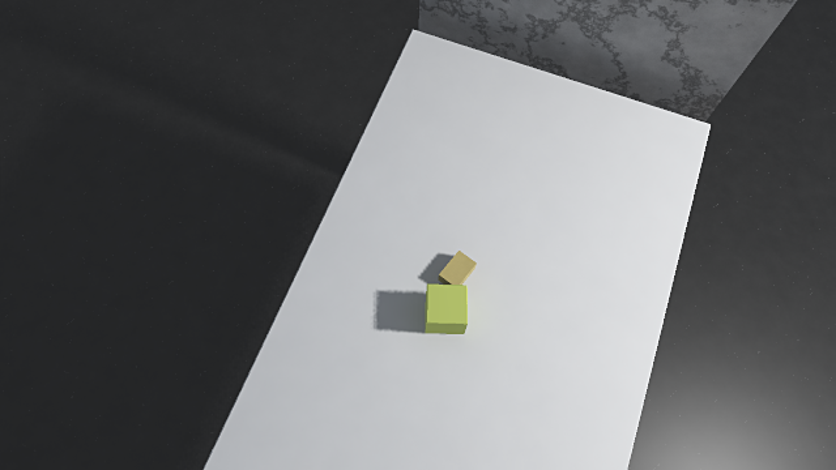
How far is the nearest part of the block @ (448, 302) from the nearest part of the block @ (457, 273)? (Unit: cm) 0.7
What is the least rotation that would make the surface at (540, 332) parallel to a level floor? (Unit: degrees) 0
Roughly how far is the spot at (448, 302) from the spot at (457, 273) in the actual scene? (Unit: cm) 7.2
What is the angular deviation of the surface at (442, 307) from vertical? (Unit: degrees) 90
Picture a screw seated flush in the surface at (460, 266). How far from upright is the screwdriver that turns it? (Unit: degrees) 1
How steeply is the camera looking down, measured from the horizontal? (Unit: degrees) 67
